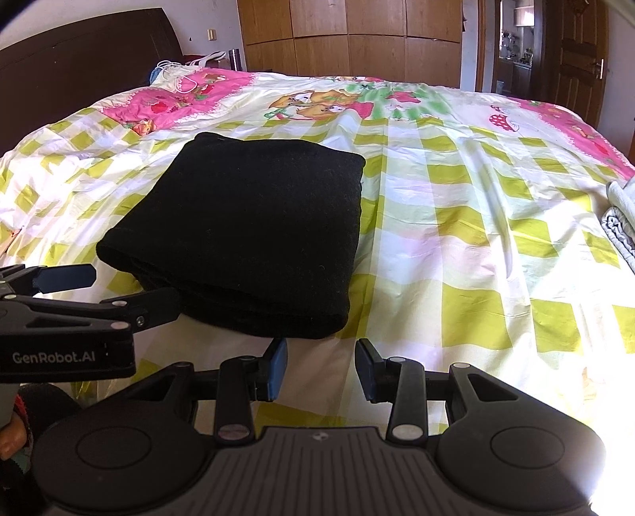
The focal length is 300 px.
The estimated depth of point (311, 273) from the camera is 18.2 cm.
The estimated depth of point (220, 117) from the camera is 66.5 cm.
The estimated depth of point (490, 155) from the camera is 37.6 cm.
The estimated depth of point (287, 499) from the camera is 3.9 cm.
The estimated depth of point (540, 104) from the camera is 84.7 cm.
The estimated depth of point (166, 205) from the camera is 22.0 cm.
